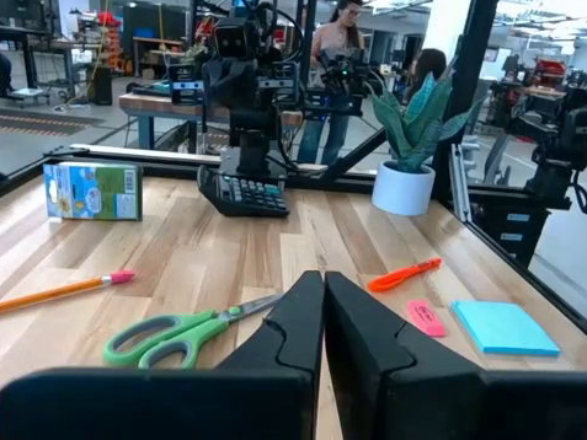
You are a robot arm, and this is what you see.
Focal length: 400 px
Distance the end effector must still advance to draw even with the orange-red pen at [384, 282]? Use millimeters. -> approximately 315 mm
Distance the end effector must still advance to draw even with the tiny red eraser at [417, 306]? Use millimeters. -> approximately 277 mm
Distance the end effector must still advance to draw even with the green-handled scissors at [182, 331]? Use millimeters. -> approximately 197 mm
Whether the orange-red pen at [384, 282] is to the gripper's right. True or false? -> true
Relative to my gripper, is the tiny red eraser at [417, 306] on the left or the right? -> right
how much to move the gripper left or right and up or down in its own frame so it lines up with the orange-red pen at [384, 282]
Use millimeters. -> right: 94 mm, then down: 167 mm
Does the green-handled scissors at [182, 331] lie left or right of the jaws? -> left
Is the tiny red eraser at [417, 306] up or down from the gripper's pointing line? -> down
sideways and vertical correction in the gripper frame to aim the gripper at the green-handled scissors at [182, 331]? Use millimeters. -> left: 107 mm, then down: 152 mm
